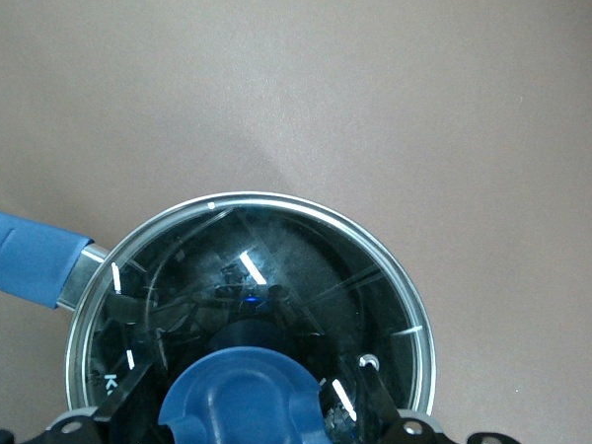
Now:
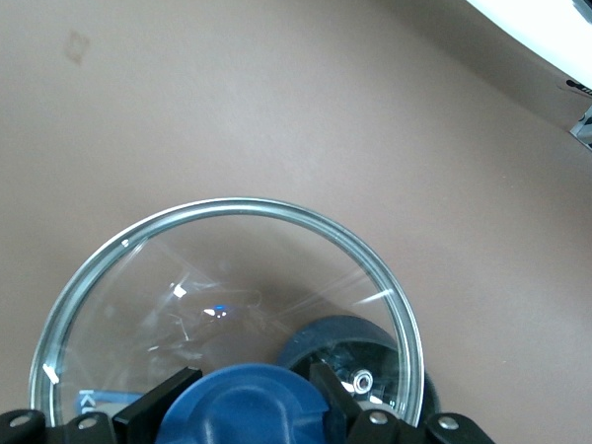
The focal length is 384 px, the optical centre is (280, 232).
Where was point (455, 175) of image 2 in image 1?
[550, 67]
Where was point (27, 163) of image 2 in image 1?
out of view
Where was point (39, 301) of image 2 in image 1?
out of view
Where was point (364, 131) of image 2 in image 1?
out of view
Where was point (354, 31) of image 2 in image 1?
out of view
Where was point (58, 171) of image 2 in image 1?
out of view
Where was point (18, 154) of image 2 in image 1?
out of view
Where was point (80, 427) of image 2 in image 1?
on the gripper
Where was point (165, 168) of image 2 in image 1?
out of view
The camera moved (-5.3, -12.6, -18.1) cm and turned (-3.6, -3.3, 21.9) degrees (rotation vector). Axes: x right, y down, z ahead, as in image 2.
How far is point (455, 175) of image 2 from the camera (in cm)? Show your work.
Match in image 1: (550, 67)
Lens distortion: small
With the camera's turn undone = (550, 67) rotated by (3.6, 3.3, -21.9) degrees = (502, -71)
Parallax in y = -71 - 175 = -246 px
Pixels from centre = -71 - 232 = -303 px
Depth = (focal length · move down - pixels from centre · move ahead) / parallax = (384 · (-12.6) - (-303) · (-18.1)) / (-246) = (-4838.4 - 5484.3) / (-246) = -10322.7 / (-246) = 42.0 cm
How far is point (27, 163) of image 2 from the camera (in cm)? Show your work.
Match in image 1: out of view, so can't triangulate
Depth ≈ 41.5 cm
